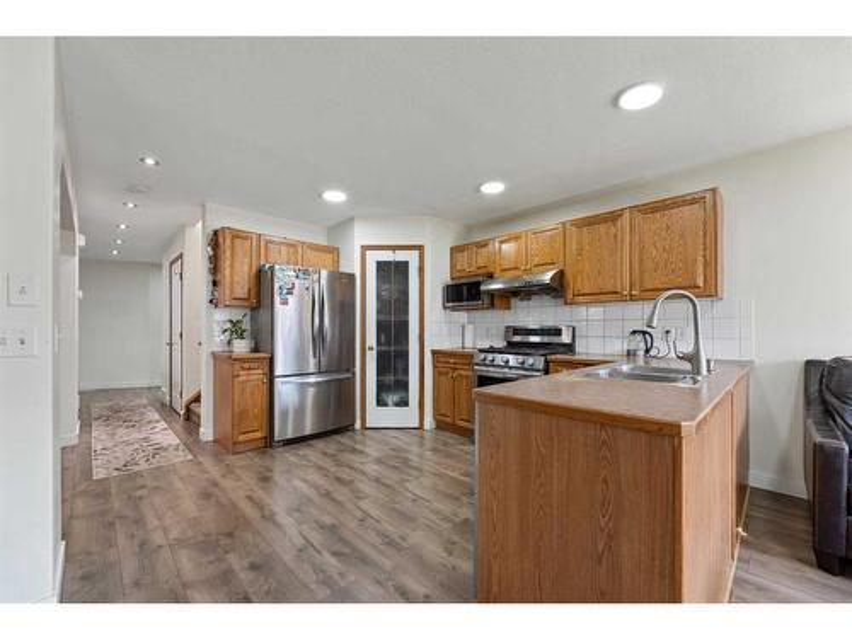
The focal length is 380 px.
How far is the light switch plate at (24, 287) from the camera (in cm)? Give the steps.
Edge pixels: (22, 272), (22, 307)
Actual size ≈ 12.7 cm
Size in the image = 307 - 272 = 35 px
Distance = focal length × actual size / size in the image = 380 × 12.7 / 35 = 137.9 cm
